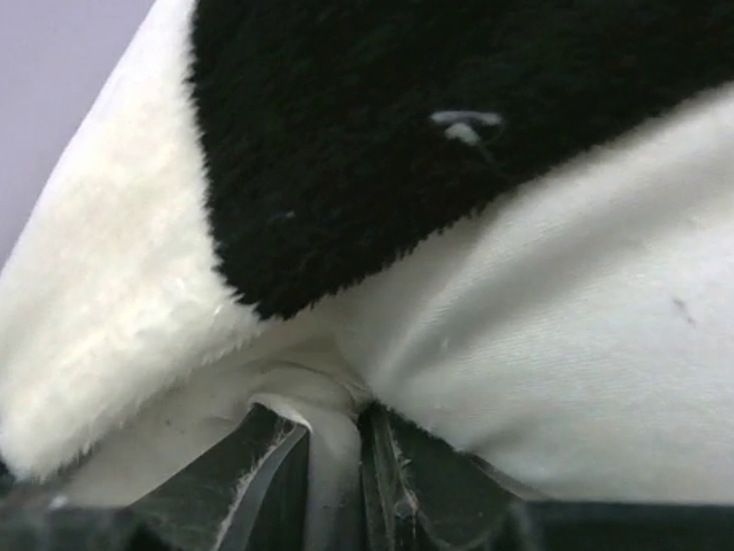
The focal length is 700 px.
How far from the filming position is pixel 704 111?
0.375 feet

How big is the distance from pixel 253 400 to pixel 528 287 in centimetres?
5.4

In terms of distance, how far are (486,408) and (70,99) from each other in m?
0.537

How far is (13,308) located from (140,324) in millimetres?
33

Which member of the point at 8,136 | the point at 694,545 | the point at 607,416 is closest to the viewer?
the point at 694,545

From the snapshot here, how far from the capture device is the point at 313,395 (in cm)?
12.8

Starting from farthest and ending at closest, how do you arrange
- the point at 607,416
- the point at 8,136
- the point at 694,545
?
the point at 8,136 → the point at 607,416 → the point at 694,545

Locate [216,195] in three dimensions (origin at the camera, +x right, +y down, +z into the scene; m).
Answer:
(-0.027, -0.014, 0.127)

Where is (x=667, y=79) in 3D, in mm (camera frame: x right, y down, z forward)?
(49, -32, 116)

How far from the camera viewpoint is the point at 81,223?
0.443ft

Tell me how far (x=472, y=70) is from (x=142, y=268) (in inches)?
2.75

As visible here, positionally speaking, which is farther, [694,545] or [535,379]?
[535,379]

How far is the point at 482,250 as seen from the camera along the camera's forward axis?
120 millimetres

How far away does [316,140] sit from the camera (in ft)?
0.418

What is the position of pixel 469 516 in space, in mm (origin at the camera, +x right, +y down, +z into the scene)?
(11, 26, 74)

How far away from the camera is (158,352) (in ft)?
0.414

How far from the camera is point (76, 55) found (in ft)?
1.809

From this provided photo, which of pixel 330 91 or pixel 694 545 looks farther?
pixel 330 91

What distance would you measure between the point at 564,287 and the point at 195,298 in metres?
0.064

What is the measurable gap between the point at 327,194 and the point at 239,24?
39 mm

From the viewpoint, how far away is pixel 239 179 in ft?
0.418

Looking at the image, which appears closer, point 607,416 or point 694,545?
point 694,545

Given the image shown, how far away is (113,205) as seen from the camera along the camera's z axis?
0.437ft
